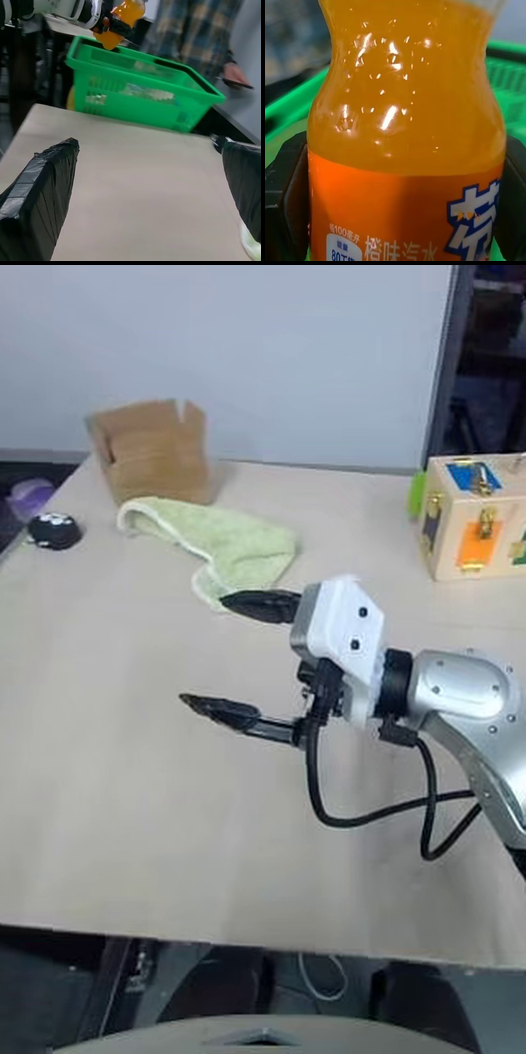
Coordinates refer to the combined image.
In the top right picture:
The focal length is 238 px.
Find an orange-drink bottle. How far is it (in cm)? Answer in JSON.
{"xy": [407, 115], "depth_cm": 5.9}
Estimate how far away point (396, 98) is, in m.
0.060
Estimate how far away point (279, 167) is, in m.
0.067
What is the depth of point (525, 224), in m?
0.061
